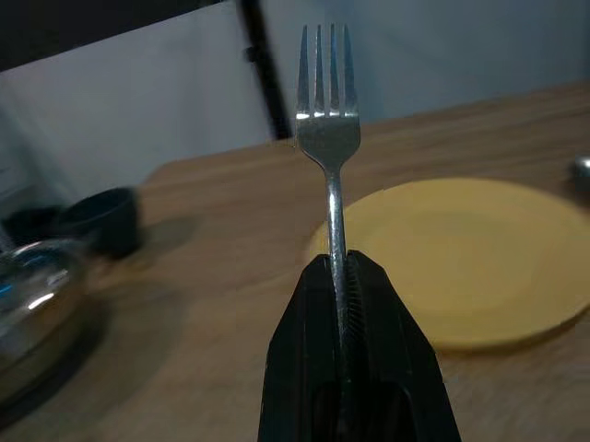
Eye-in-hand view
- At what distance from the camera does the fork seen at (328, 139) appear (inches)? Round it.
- 5in
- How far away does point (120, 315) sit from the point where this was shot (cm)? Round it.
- 33cm
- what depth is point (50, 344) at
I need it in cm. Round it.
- 25cm
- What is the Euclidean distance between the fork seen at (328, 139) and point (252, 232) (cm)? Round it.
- 30cm
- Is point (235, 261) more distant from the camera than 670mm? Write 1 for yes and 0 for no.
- 0
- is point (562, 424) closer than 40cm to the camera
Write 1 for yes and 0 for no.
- 1
